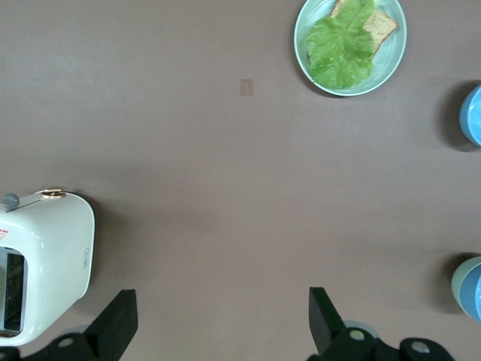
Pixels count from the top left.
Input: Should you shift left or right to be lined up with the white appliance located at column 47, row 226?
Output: Confirmed: left.
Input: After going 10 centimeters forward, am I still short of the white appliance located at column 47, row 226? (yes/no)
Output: yes
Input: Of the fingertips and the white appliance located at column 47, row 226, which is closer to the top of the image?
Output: The white appliance located at column 47, row 226 is nearer the top of the image than the fingertips.
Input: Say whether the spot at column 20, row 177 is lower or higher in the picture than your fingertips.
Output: The spot at column 20, row 177 is higher in the picture.
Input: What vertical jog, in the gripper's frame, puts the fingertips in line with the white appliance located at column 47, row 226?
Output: Shift 3.0 centimeters down.
